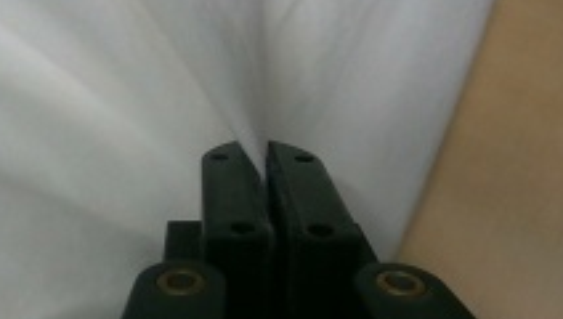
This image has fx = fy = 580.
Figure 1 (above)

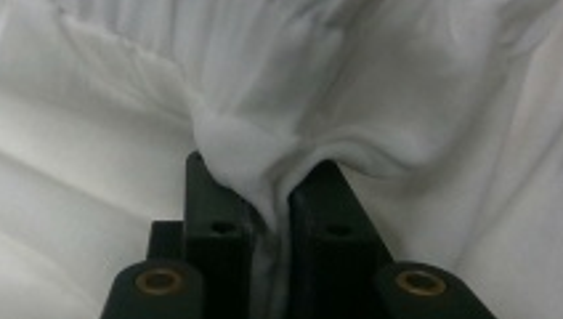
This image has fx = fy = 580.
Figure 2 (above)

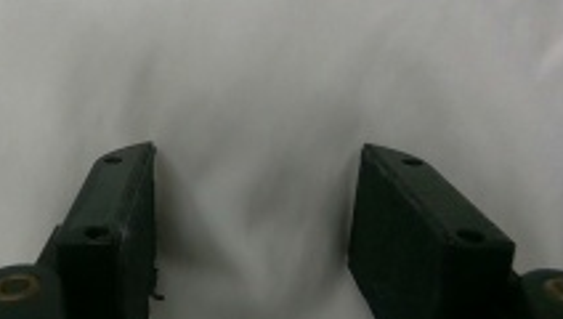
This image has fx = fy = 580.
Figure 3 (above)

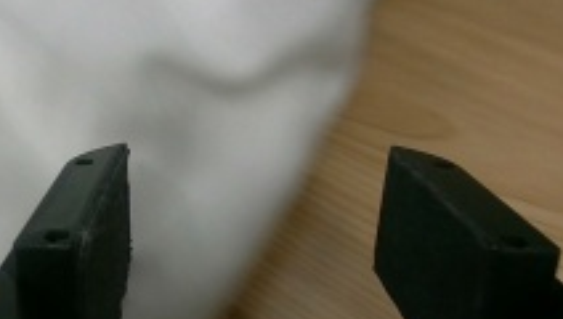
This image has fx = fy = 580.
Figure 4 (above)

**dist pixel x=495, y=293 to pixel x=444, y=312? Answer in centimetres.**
1.0 centimeters

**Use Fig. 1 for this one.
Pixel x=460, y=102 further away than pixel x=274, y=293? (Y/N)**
Y

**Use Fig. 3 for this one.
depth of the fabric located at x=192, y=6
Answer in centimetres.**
15.8 centimeters

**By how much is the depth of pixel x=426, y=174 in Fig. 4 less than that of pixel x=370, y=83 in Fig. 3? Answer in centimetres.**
6.5 centimeters

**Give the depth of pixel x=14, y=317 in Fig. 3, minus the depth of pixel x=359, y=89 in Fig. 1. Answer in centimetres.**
-6.3 centimeters

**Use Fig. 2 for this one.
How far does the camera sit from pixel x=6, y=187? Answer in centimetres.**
11.1 centimeters

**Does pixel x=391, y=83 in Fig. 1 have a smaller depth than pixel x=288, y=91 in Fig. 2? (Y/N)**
N

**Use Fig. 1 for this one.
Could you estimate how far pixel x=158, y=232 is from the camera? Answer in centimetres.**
11.1 centimeters

